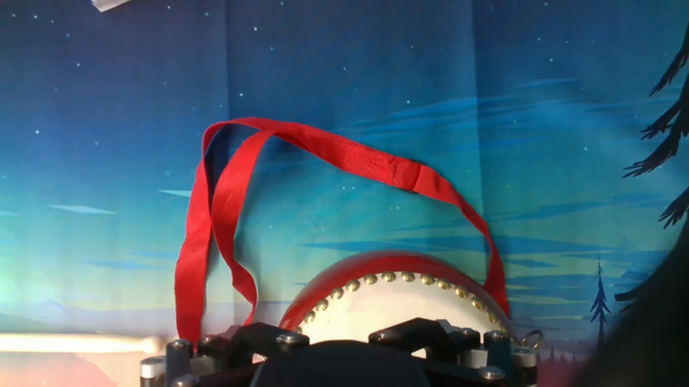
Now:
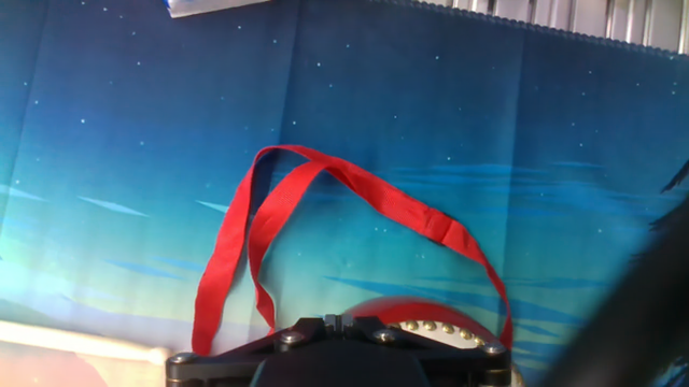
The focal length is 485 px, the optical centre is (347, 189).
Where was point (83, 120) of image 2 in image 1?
[36, 131]
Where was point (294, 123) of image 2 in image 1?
[241, 94]
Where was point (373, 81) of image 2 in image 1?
[314, 35]
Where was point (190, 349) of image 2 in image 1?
[177, 336]
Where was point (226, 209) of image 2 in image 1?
[190, 193]
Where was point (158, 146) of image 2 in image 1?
[112, 143]
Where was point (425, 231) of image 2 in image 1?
[394, 181]
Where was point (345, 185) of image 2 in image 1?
[302, 149]
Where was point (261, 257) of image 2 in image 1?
[231, 235]
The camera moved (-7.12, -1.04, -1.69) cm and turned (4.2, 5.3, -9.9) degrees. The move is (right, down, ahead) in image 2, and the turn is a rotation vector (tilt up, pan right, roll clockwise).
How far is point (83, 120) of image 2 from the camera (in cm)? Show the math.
In image 1: (36, 131)
Lens distortion: small
Without the rotation = (36, 131) rotated by (-4.2, -5.3, 9.9) degrees = (-15, 105)
Parallax in x = -15 - 83 = -98 px
Pixels from centre = -15 - 347 = -362 px
Depth = (focal length * move right - pixels from centre * move ahead) / parallax = (485 * (-7.12) - (-362) * (-1.69)) / (-98) = (-3453.2 - 611.78) / (-98) = -4064.98 / (-98) = 41.5 cm
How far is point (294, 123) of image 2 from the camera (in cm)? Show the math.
In image 1: (241, 94)
Lens distortion: small
Without the rotation = (241, 94) rotated by (-4.2, -5.3, 9.9) degrees = (210, 108)
Parallax in x = 210 - 294 = -84 px
Pixels from centre = 210 - 347 = -137 px
Depth = (focal length * move right - pixels from centre * move ahead) / parallax = (485 * (-7.12) - (-137) * (-1.69)) / (-84) = (-3453.2 - 231.53) / (-84) = -3684.73 / (-84) = 43.9 cm
